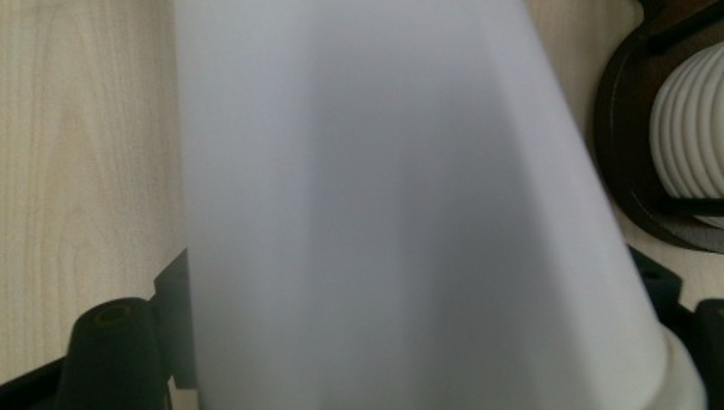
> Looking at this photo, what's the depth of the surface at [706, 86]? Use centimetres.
12.8 cm
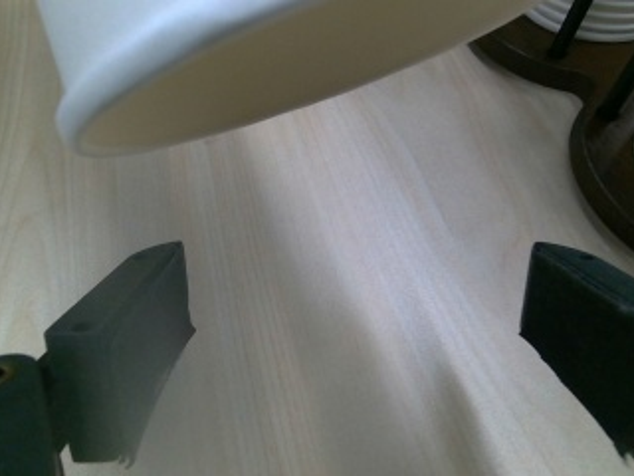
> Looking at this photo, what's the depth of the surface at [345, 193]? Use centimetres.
17.3 cm
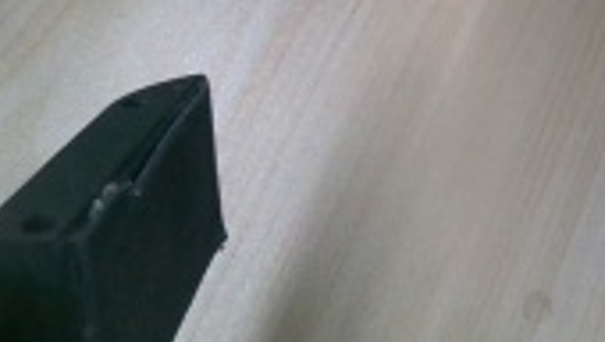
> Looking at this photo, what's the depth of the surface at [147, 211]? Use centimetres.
8.0 cm
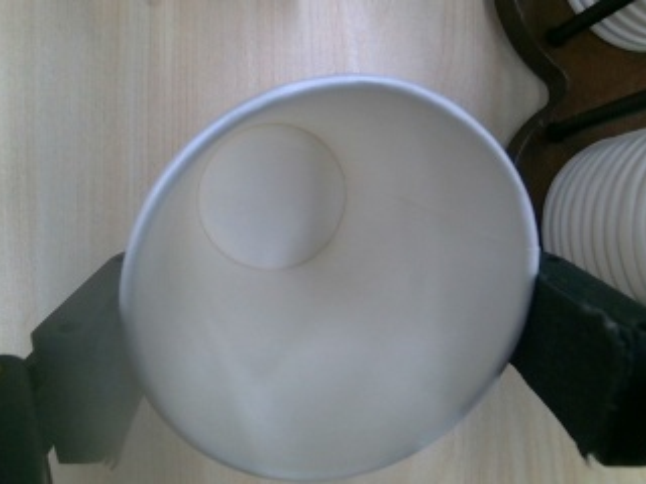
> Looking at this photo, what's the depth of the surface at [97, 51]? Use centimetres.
15.6 cm
